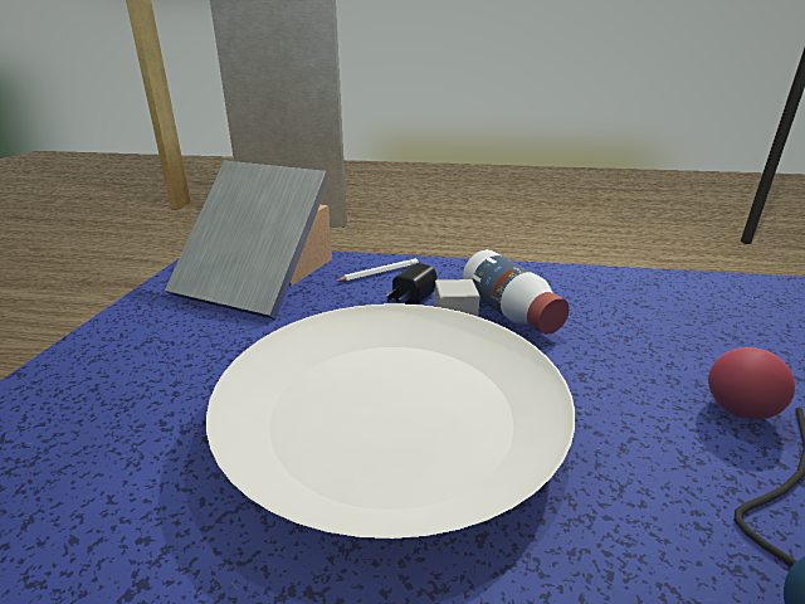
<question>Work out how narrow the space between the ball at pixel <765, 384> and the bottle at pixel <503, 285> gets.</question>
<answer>0.101 meters</answer>
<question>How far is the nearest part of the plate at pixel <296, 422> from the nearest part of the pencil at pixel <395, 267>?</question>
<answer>0.098 meters</answer>
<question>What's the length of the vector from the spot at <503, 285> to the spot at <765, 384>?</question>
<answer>0.179 meters</answer>
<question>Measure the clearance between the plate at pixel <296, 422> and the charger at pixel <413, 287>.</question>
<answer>0.025 meters</answer>
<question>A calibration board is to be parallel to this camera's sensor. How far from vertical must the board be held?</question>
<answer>27 degrees</answer>
